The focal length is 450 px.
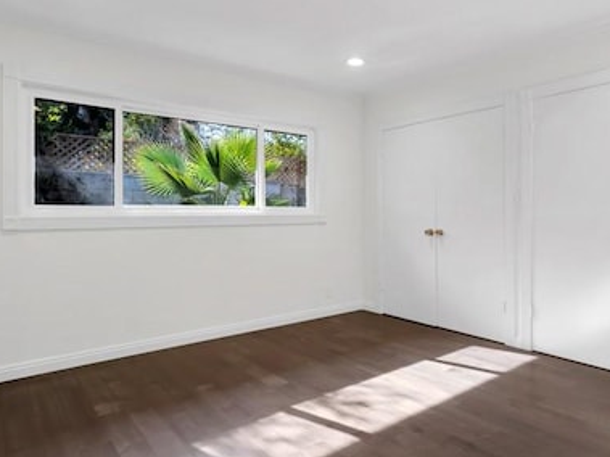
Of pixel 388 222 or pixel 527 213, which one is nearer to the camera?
pixel 527 213

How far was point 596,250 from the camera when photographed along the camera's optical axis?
298cm

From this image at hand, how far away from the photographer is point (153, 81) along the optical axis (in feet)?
13.1

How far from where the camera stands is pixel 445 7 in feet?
9.17

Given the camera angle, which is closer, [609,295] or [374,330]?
[609,295]

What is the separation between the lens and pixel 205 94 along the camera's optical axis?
13.8 feet

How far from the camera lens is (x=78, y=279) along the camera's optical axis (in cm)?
373

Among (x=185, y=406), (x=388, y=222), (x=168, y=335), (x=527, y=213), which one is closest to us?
(x=185, y=406)

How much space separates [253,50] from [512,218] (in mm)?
2603

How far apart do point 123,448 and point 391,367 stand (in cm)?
177

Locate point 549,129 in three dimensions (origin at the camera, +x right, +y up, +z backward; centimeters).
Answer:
(195, 79, -324)

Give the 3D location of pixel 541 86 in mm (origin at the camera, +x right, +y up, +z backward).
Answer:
(1909, 1148, -3273)

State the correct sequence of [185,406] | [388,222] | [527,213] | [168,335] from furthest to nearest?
[388,222] → [168,335] → [527,213] → [185,406]

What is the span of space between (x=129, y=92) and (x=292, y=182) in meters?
1.75

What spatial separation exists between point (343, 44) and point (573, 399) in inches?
120

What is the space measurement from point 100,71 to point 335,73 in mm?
1987

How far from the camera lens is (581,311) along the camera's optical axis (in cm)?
310

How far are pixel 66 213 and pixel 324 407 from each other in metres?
2.48

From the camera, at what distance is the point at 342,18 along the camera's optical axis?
3064 millimetres

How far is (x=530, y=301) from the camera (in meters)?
3.45

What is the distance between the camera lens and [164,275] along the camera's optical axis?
4.08 metres

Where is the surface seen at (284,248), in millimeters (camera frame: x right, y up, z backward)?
(-174, -199, -4701)

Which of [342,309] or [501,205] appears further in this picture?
[342,309]
